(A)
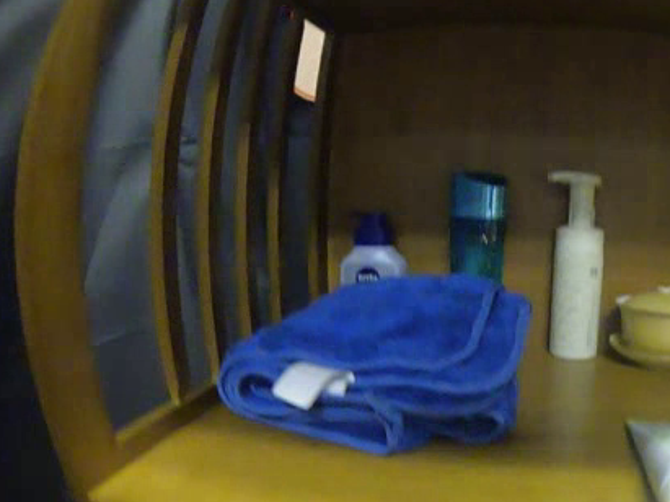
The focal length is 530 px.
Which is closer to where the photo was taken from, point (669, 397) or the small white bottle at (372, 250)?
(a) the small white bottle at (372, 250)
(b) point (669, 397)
b
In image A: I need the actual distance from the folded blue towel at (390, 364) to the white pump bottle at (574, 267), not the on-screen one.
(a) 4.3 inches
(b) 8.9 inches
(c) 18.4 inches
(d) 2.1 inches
b
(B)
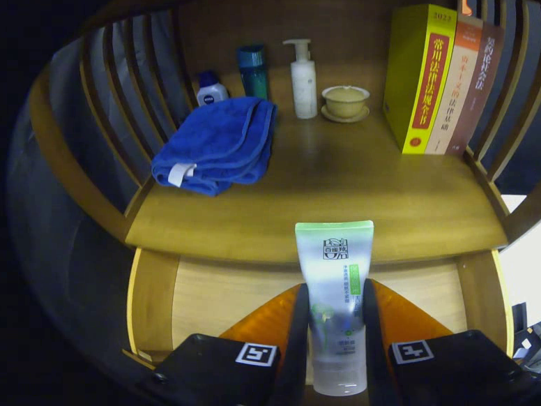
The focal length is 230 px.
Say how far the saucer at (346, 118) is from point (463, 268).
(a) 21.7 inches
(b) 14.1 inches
b
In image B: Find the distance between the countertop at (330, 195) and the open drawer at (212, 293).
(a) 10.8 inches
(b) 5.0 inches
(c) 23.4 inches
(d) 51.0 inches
a
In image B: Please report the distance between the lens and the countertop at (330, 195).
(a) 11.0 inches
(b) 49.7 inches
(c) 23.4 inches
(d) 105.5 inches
a
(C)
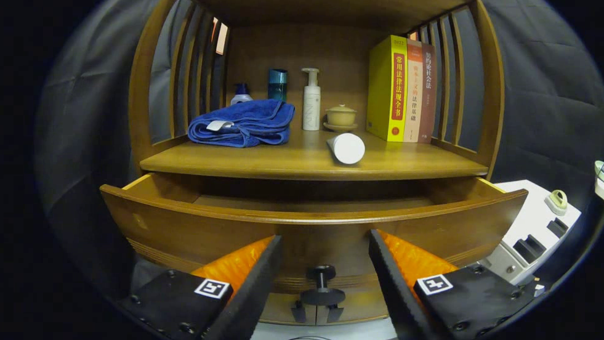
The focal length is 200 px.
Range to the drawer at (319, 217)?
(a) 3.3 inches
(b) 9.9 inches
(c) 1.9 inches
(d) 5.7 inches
d
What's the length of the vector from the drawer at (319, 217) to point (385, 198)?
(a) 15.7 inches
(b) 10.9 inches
b
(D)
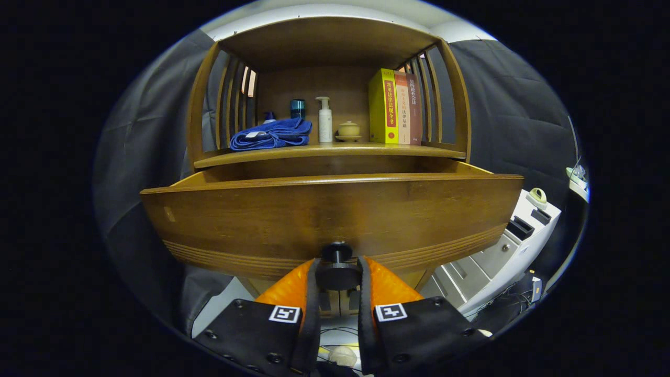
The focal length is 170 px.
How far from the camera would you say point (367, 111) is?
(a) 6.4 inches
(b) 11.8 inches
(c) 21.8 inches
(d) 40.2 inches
c
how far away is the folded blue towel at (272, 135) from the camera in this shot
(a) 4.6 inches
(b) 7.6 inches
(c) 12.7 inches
c
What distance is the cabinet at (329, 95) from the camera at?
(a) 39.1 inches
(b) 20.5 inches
b
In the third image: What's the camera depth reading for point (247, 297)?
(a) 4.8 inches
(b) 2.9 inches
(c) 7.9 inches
b
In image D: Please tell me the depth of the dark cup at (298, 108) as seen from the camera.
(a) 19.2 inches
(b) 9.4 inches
a
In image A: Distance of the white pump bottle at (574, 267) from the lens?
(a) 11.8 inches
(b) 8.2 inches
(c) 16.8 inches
c
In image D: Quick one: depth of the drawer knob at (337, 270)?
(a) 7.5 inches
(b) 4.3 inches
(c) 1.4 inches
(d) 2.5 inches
b
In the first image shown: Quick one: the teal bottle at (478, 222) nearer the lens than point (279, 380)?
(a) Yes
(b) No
b
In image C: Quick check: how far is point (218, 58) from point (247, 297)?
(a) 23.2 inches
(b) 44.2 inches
a
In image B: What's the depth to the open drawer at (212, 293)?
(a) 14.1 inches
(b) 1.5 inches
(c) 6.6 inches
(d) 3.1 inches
a
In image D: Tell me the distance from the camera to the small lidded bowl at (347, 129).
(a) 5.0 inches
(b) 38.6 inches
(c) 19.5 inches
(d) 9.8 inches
c
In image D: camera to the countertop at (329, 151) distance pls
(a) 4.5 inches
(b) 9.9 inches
b
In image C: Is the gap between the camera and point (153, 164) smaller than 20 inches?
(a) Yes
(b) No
a
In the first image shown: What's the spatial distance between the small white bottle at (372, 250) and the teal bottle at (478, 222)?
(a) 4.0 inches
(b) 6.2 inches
a
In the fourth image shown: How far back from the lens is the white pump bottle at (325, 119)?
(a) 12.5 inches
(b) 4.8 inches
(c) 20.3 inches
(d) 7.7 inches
c
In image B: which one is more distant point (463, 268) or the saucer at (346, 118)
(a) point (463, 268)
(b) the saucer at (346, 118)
b
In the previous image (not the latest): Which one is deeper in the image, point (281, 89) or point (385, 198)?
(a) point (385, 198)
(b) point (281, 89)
b
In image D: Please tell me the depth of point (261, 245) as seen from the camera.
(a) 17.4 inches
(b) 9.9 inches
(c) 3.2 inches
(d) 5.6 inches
d
